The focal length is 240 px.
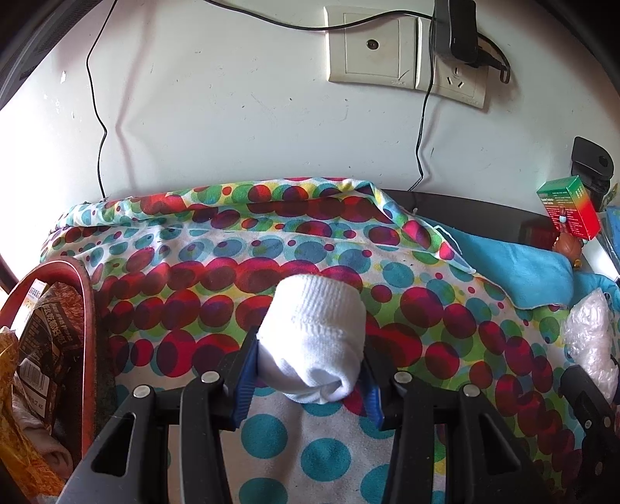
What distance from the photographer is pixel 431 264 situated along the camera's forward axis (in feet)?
0.564

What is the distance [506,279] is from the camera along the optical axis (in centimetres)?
15.2

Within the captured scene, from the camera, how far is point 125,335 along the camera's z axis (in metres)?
0.138

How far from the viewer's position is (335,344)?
7.4 cm

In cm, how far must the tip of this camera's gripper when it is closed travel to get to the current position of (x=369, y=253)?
8.5

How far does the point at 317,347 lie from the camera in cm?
7.4

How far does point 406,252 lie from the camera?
182 millimetres

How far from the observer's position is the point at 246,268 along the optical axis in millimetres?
178

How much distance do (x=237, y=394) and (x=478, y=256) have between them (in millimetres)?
212

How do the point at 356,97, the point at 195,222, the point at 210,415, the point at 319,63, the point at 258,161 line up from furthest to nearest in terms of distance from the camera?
the point at 258,161 → the point at 195,222 → the point at 356,97 → the point at 319,63 → the point at 210,415

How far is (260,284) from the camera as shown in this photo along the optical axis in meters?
0.167

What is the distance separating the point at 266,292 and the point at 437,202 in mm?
212

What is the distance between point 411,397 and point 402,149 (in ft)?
0.794

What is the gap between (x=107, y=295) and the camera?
0.531 feet

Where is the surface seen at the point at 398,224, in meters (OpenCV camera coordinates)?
(0.076, -0.036, 0.184)

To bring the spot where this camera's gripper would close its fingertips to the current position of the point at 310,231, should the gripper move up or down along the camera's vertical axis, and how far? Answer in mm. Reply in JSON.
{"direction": "up", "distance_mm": 66}

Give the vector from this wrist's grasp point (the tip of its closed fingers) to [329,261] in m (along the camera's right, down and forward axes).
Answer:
(0.018, -0.040, 0.049)

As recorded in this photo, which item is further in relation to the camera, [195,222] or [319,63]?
[195,222]

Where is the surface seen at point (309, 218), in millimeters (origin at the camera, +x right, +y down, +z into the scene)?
(3, -45, 215)

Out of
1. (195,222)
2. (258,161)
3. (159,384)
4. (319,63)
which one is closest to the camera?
(159,384)

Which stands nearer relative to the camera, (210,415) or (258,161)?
(210,415)

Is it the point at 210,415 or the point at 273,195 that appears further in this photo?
the point at 273,195

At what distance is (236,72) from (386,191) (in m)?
0.207

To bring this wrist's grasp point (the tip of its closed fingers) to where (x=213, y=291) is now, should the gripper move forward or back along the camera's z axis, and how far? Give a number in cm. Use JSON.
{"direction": "forward", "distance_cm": 3.4}

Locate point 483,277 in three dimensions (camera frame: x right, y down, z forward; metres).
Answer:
(0.143, 0.007, 0.153)

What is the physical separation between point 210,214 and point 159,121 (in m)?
0.140

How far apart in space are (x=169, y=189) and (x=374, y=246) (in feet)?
0.879
